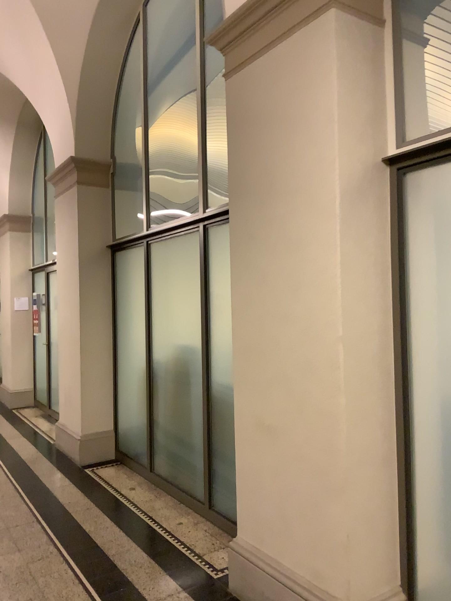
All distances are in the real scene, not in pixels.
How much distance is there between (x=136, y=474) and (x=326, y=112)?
362 centimetres

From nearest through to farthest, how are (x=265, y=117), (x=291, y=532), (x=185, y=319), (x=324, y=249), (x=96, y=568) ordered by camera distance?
(x=324, y=249), (x=291, y=532), (x=265, y=117), (x=96, y=568), (x=185, y=319)

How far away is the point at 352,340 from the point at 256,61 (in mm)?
1496

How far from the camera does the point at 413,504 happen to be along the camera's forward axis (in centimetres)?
218

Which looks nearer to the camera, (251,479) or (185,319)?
(251,479)

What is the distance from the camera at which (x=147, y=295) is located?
440 centimetres

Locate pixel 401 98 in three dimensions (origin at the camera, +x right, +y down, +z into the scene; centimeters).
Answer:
(81, -89, 228)

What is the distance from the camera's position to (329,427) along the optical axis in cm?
216

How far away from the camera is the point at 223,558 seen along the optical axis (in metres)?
2.96

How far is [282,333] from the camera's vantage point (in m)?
2.39

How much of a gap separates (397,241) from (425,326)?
40 cm

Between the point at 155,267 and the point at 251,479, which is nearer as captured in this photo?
the point at 251,479

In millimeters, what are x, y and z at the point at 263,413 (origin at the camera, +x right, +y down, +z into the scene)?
(194, 600, 2514)

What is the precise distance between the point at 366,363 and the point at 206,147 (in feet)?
7.00

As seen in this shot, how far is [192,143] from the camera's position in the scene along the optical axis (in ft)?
12.5

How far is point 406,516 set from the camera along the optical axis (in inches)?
86.6

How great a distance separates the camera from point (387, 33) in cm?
223

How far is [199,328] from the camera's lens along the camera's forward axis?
3656 mm

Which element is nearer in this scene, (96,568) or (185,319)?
(96,568)

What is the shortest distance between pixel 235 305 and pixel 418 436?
110cm

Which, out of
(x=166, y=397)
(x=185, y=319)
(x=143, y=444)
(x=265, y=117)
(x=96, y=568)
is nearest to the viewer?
(x=265, y=117)

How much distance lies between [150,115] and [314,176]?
2.66 metres

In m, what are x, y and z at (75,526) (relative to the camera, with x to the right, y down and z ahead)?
(-1.05, 1.63, 3.52)
